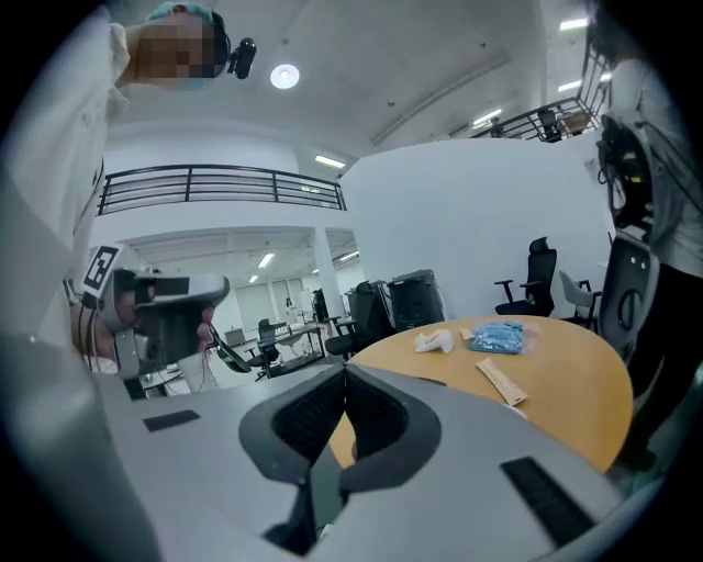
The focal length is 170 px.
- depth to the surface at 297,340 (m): 2.443
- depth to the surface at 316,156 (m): 4.113
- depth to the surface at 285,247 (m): 3.699
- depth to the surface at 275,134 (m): 2.738
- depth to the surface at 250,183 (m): 2.287
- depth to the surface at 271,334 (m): 2.862
